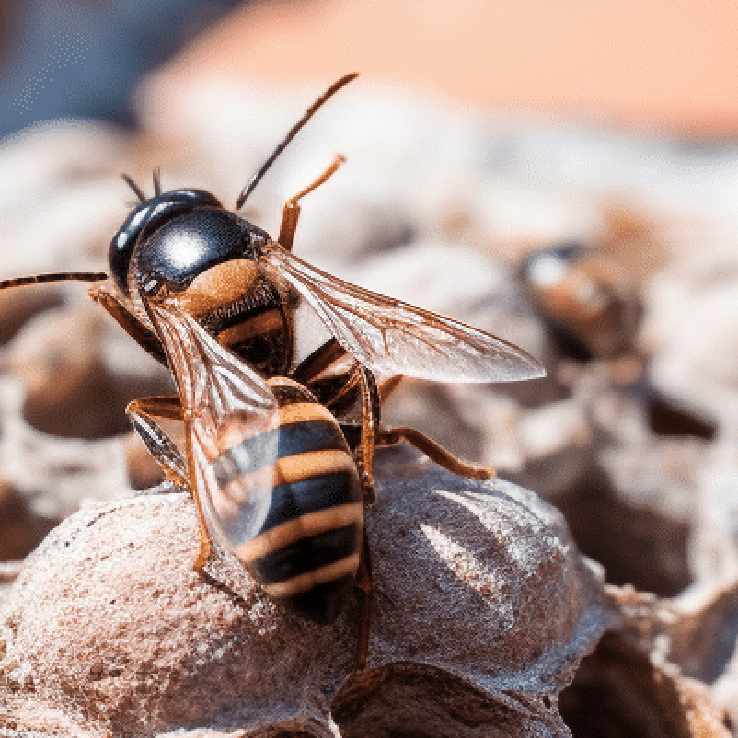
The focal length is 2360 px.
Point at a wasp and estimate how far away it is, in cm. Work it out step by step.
Pixel: (258, 389)
Edges: (127, 179), (365, 586)
Span in pixels = √((365 − 127)² + (586 − 179)²) = 471 px
Physical span ≈ 1.7 cm
Distance = focal length × physical span / span in pixels = 2360 × 1.7 / 471 = 8.5 cm
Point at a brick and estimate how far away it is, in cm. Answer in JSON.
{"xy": [681, 26], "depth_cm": 18.0}
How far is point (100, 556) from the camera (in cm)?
7.9
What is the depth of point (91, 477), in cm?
9.2
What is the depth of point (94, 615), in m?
0.077
